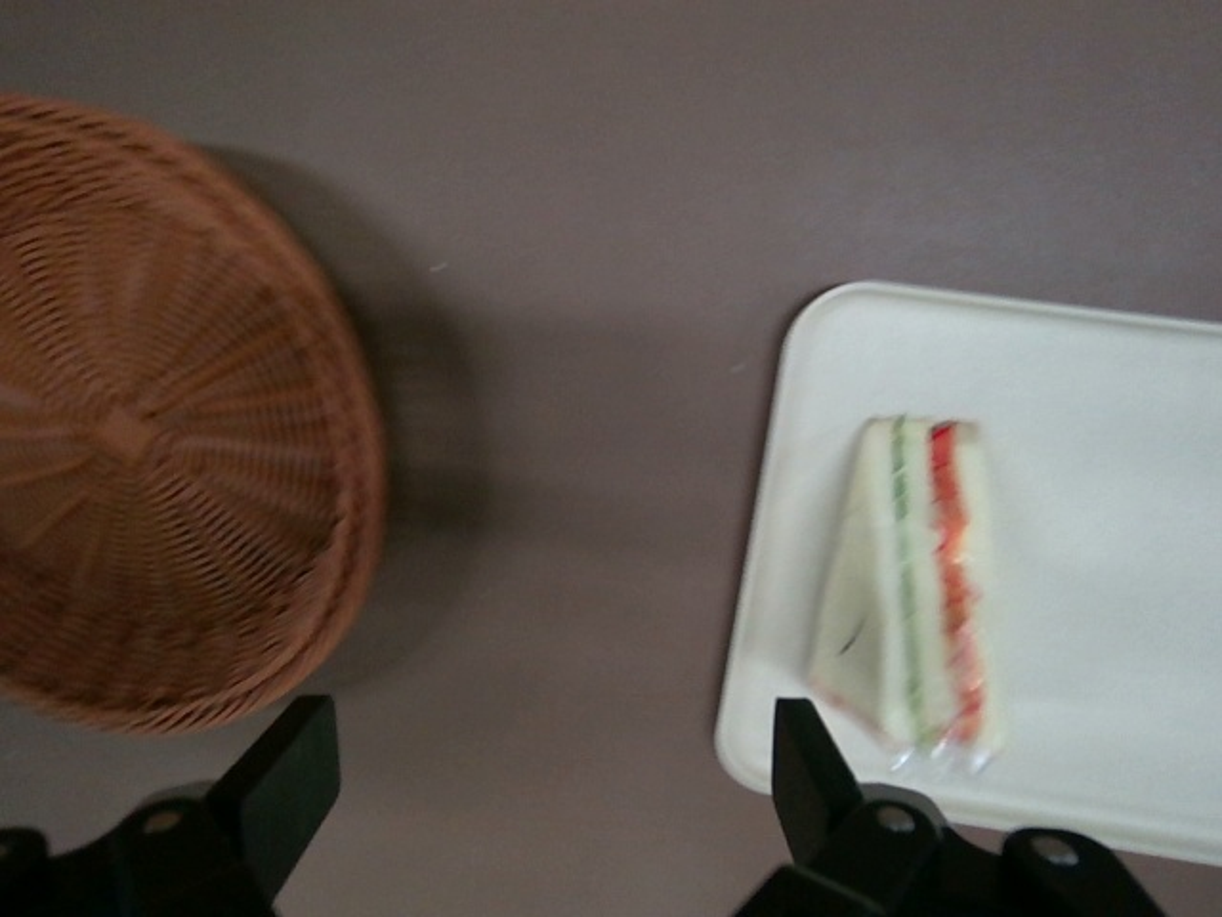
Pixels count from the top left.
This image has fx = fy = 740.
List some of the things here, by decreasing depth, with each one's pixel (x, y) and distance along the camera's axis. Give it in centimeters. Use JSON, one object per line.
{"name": "brown wicker basket", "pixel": [191, 461], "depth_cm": 37.2}
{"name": "white plastic tray", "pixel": [1102, 430], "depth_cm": 33.6}
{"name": "wrapped sandwich", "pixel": [902, 642], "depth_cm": 29.7}

